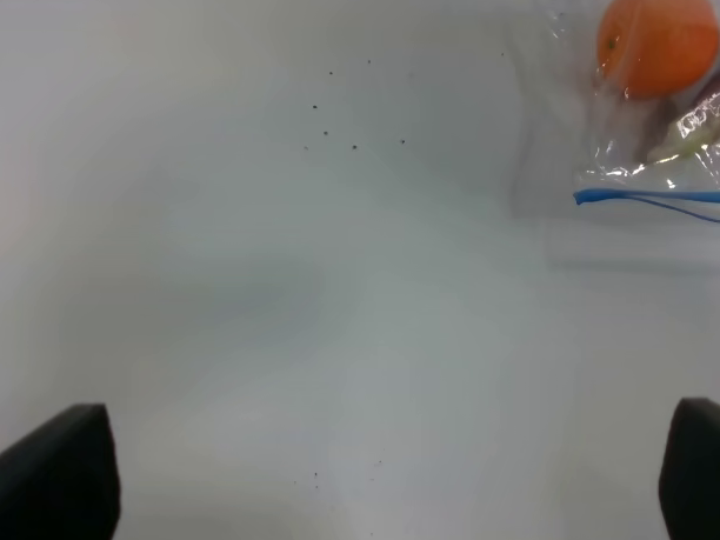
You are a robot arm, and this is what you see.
From the lens, the spot at pixel (327, 360) is about 0.335 metres away.
In the depth comparison of the spot at pixel (582, 90) and the spot at pixel (39, 367), the closer one is the spot at pixel (39, 367).
The estimated distance from the spot at pixel (39, 367) to the spot at pixel (582, 90) is 0.315 metres.
The distance from the spot at pixel (417, 180) to the spot at pixel (327, 360) is 0.109 metres.
